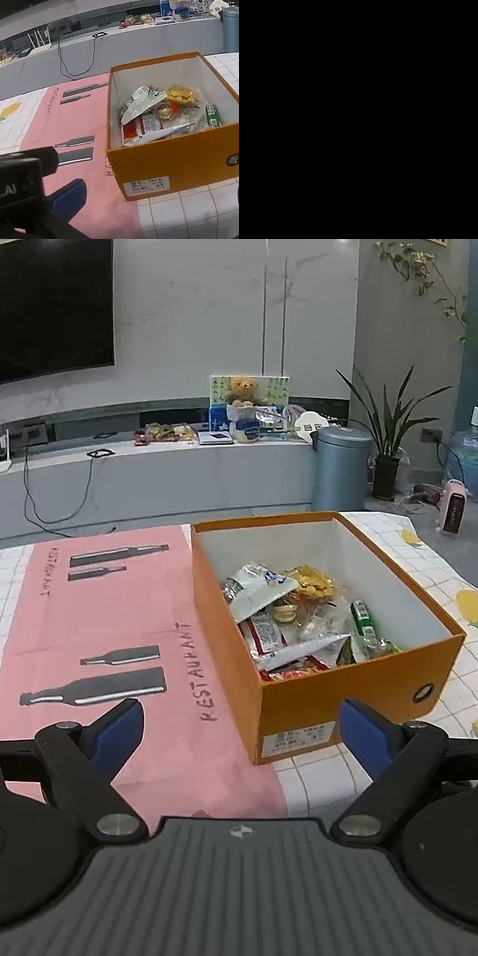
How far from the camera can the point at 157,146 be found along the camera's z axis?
292mm

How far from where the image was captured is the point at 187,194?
13.37 inches

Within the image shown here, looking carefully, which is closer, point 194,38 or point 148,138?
point 148,138

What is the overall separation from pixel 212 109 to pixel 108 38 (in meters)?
1.366

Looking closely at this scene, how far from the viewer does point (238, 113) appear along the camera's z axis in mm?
340

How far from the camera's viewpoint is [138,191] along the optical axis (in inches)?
13.47

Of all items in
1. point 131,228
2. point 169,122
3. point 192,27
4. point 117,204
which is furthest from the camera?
point 192,27

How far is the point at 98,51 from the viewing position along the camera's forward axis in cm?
171.7

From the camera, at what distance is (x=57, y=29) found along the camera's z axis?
1.852 meters

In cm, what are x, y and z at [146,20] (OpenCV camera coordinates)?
(18.5, -78.0, 173.3)

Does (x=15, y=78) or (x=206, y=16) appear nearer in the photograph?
(x=206, y=16)

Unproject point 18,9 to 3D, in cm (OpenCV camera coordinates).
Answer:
(-86.9, -89.0, 166.4)

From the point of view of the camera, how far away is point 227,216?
0.995 ft

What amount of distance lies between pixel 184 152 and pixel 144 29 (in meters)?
1.482

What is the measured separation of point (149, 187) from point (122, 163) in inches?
2.61

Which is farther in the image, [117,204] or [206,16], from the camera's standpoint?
[206,16]

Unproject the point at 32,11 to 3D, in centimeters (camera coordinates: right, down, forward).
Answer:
(-77.5, -89.8, 176.0)

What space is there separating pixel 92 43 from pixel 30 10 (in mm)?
681

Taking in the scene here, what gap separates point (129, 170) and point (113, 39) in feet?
4.903

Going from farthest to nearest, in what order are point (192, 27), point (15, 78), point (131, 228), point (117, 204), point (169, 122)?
point (15, 78)
point (192, 27)
point (169, 122)
point (117, 204)
point (131, 228)

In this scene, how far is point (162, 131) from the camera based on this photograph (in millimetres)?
388

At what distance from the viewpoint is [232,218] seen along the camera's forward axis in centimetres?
30.4

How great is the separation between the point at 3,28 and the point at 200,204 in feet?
7.045
